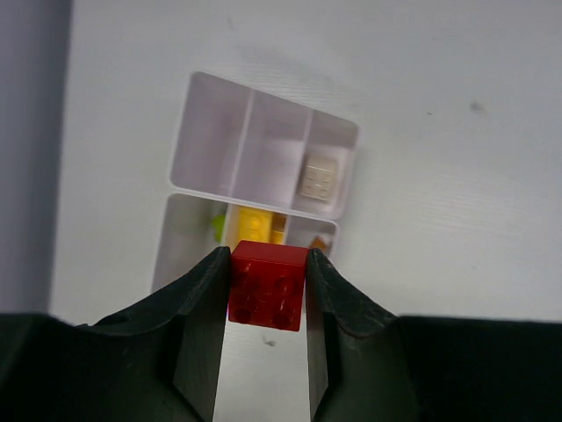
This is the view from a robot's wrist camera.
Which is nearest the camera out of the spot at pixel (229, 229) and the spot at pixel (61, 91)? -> The spot at pixel (229, 229)
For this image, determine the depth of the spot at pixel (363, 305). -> 8.5 cm
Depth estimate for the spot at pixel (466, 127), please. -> 37.8 cm
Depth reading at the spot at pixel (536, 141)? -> 37.3 cm
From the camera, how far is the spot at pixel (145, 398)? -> 6.3 cm
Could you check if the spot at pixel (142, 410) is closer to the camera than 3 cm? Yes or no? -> No
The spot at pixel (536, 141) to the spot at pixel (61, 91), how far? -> 56.0 cm
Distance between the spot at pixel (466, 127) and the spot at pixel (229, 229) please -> 28.5 cm
